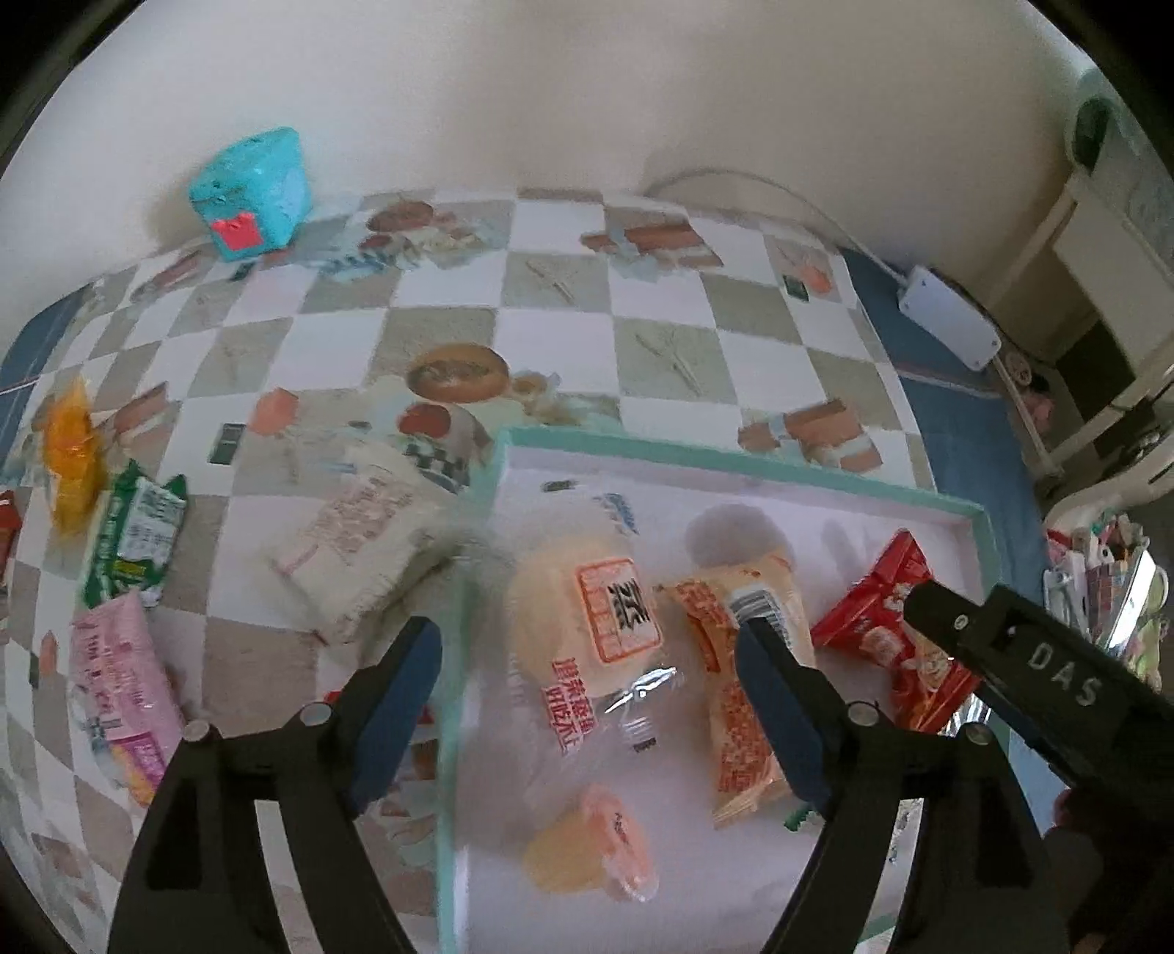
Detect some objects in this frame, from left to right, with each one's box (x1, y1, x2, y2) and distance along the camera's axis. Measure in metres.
- white snack packet: [266, 442, 460, 645]; 0.159 m
- white tray with green rim: [437, 428, 1000, 954]; 0.196 m
- round plastic-wrapped bread: [508, 534, 662, 699]; 0.130 m
- orange snack packet: [661, 553, 815, 826]; 0.151 m
- red snack packet: [811, 530, 979, 734]; 0.137 m

